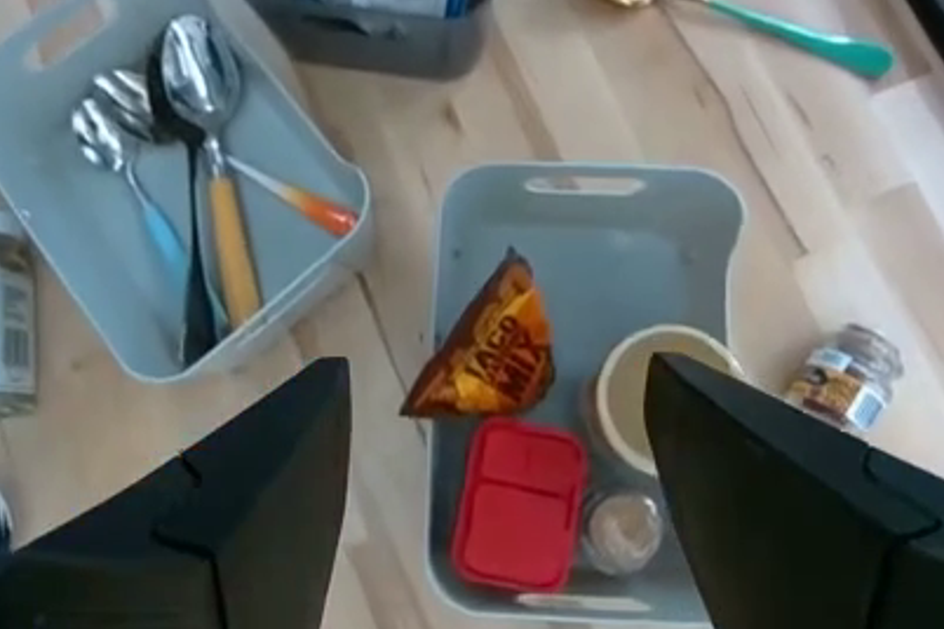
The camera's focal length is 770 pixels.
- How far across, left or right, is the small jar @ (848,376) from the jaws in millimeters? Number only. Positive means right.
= 184
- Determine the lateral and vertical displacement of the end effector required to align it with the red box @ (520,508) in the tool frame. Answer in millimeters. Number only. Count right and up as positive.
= [22, -146]
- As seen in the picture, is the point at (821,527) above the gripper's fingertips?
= no
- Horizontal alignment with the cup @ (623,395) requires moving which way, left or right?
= right
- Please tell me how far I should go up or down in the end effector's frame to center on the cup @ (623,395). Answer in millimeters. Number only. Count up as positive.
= -94
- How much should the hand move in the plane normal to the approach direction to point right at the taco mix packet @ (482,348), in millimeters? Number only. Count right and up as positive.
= [8, -94]
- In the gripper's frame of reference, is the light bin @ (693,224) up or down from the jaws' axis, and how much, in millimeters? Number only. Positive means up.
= -58
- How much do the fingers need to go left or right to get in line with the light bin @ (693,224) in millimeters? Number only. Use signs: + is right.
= 116
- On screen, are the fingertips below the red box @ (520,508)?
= no
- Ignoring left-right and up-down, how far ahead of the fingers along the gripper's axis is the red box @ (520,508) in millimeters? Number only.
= 162
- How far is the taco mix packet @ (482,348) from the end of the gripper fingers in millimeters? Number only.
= 225
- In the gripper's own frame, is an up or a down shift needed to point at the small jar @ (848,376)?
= down
